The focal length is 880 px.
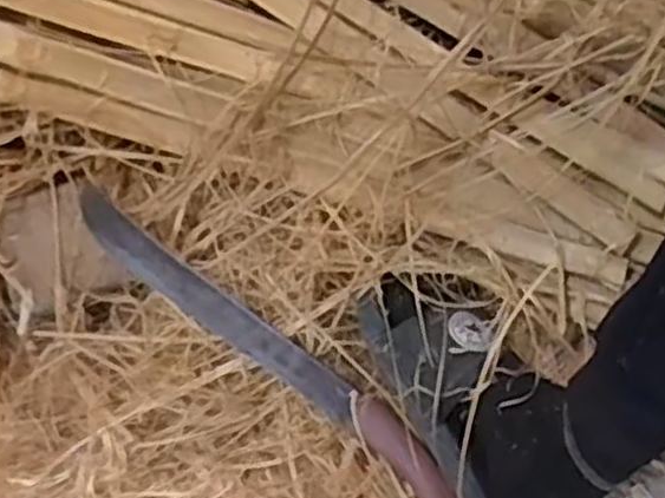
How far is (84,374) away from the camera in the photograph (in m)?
0.771

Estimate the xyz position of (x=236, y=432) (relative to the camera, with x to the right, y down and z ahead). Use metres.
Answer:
(-0.076, 0.150, 0.731)

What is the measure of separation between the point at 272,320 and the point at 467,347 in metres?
0.165

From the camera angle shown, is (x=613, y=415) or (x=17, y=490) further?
(x=17, y=490)

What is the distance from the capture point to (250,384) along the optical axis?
2.424 ft

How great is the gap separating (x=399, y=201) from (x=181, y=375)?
228 millimetres

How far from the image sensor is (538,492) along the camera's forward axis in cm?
64.1

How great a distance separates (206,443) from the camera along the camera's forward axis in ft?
2.409

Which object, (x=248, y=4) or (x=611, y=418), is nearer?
(x=611, y=418)

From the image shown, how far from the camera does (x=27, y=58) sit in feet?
2.539

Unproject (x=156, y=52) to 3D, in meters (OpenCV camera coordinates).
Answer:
(-0.143, -0.163, 0.767)

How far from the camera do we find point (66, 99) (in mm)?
774

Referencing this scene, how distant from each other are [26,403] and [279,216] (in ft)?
0.851

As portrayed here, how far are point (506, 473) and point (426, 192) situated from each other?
0.786 ft

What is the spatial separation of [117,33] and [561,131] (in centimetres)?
37.9

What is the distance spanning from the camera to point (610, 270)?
2.315 feet

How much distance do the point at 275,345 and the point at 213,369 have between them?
5.5cm

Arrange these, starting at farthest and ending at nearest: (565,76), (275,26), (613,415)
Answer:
(275,26)
(565,76)
(613,415)

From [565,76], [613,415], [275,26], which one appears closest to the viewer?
[613,415]

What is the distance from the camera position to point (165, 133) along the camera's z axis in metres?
0.757

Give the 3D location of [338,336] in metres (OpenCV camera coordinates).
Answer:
(0.006, 0.073, 0.730)

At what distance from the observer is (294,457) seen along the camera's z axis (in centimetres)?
72.1
